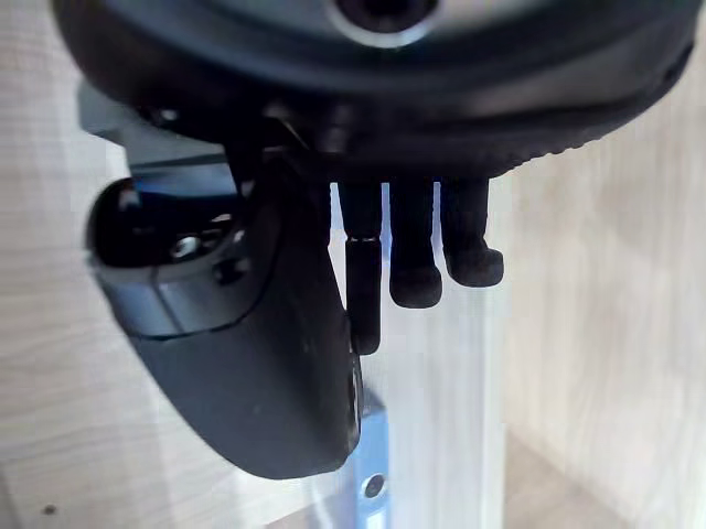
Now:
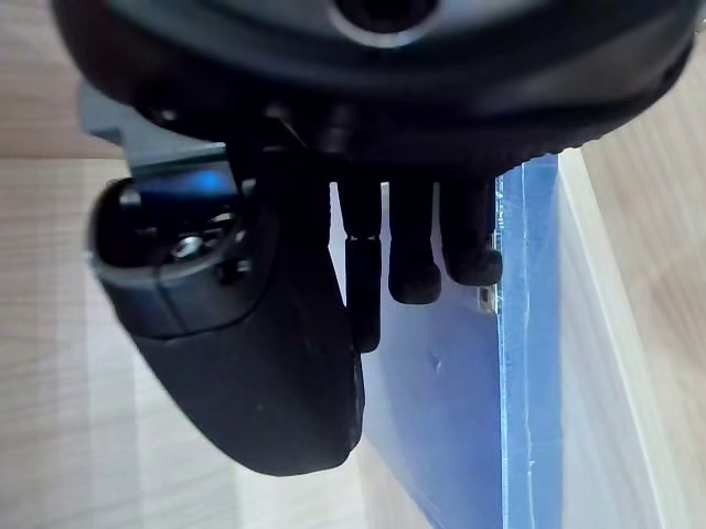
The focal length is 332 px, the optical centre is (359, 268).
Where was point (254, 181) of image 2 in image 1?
on the gripper
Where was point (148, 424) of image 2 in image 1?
hidden
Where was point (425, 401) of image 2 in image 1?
hidden
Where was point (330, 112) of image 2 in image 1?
on the gripper
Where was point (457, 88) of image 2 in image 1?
on the gripper
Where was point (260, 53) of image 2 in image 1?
on the gripper
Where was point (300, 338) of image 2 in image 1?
on the gripper
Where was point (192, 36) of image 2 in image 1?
on the gripper
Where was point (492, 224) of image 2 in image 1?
moved
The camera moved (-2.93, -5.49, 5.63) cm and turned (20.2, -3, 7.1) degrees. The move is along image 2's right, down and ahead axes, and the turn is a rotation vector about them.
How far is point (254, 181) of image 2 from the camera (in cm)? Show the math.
In image 1: it moves with the camera, so can't triangulate
Depth ≈ 5.0 cm
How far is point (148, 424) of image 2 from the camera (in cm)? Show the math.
In image 1: hidden, so can't triangulate
Depth ≈ 31.4 cm
